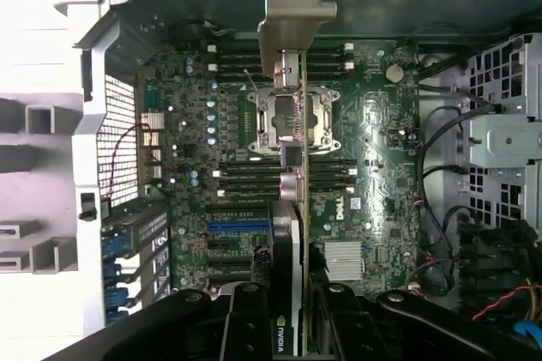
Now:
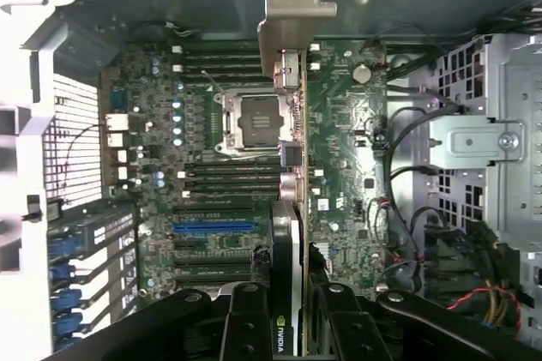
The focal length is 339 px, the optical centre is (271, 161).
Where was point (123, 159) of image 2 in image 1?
[158, 158]
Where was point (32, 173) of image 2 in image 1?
[86, 171]
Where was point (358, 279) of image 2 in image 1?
[389, 278]
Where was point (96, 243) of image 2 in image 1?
[140, 241]
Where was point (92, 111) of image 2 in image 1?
[130, 109]
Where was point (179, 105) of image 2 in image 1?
[213, 104]
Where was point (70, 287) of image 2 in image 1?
[117, 286]
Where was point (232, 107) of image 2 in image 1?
[266, 106]
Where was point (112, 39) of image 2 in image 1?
[152, 38]
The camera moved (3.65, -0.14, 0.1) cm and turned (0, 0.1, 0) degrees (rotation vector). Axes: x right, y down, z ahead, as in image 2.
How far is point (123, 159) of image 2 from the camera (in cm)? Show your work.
Match in image 1: (158, 158)
Lens distortion: small
Without the rotation = (158, 158) rotated by (0, -0.1, 0) degrees = (157, 158)
Parallax in x = 157 - 123 = 34 px
Pixels from centre = 157 - 271 = -114 px
Depth = (focal length * move right - pixels from centre * move ahead) / parallax = (339 * 3.65 - (-114) * 0.1) / 34 = (1237.35 - (-11.4)) / 34 = 1248.75 / 34 = 36.7 cm
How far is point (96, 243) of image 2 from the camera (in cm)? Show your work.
Match in image 1: (140, 241)
Lens distortion: small
Without the rotation = (140, 241) rotated by (0, -0.1, 0) degrees = (139, 241)
Parallax in x = 139 - 96 = 43 px
Pixels from centre = 139 - 271 = -132 px
Depth = (focal length * move right - pixels from centre * move ahead) / parallax = (339 * 3.65 - (-132) * 0.1) / 43 = (1237.35 - (-13.2)) / 43 = 1250.55 / 43 = 29.1 cm
